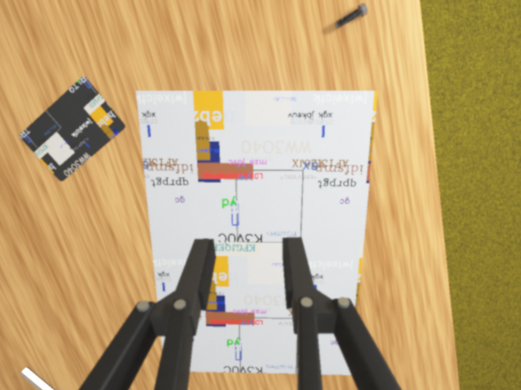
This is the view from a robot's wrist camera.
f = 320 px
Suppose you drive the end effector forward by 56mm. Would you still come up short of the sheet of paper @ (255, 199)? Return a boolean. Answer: true
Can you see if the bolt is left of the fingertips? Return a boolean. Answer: false
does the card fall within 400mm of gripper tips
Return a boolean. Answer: true
